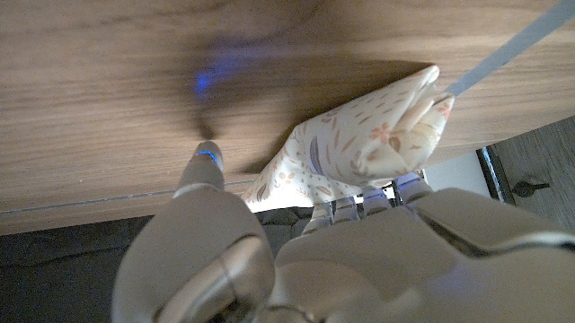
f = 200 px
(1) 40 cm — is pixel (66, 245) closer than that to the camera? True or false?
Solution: false
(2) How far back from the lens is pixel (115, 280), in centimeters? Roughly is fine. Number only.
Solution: 59
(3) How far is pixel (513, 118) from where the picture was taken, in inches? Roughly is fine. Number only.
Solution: 8
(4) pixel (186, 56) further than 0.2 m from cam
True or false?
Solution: false
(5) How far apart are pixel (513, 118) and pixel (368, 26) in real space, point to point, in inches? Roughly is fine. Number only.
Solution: 10
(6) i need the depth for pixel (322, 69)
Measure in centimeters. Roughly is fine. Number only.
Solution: 10
